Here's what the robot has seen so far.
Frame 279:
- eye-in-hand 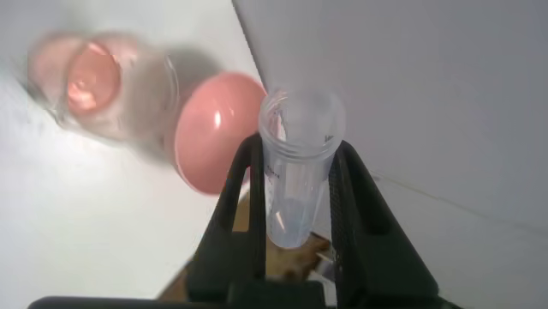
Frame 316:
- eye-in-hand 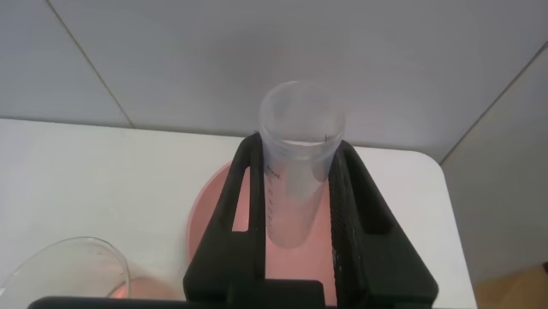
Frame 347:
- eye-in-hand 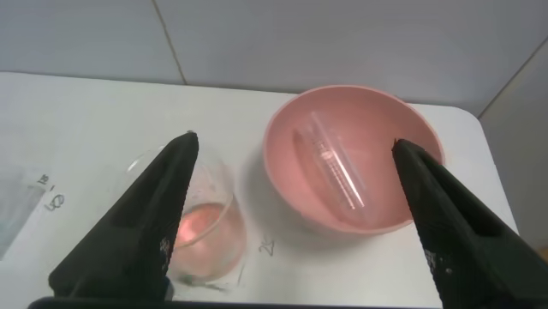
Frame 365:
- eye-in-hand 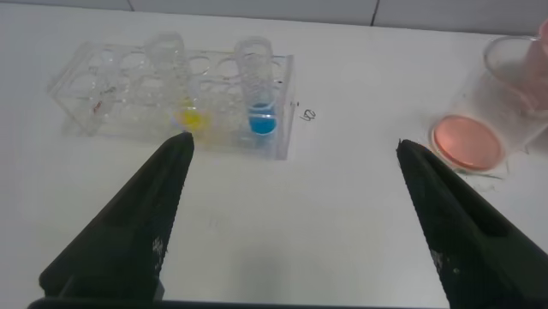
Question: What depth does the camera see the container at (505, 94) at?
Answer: It's 343 millimeters away.

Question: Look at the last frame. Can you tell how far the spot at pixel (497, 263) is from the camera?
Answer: Maybe 68 millimeters.

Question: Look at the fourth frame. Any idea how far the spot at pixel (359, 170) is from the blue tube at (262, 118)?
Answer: Looks like 117 millimeters.

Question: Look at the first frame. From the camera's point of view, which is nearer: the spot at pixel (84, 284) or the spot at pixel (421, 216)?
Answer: The spot at pixel (84, 284) sits closer.

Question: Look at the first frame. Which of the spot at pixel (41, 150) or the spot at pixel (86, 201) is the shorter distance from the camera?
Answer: The spot at pixel (41, 150), by the look of it.

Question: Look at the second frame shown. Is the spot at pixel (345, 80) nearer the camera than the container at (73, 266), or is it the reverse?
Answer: The container at (73, 266) is closer to the camera.

